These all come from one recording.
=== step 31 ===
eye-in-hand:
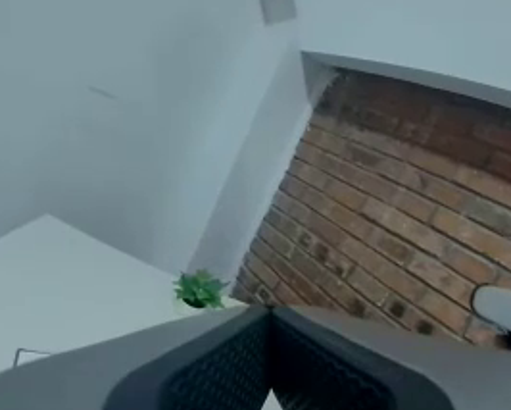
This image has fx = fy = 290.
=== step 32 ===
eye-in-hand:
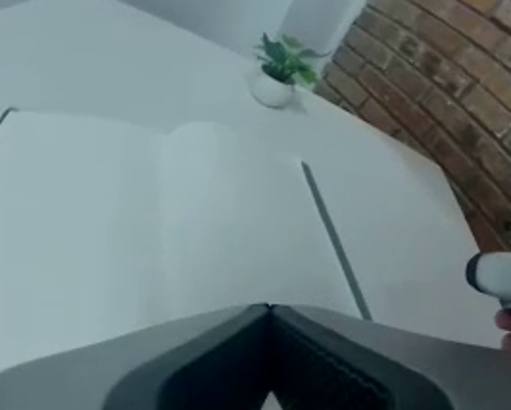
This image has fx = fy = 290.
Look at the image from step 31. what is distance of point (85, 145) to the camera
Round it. 69 cm
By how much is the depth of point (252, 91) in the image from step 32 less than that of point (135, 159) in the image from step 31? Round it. 41 cm
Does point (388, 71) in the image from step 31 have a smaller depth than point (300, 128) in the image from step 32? no
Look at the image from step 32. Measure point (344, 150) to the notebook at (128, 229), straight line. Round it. 31 cm
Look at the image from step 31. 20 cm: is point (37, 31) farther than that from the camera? yes
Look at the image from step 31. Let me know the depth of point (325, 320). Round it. 10 cm
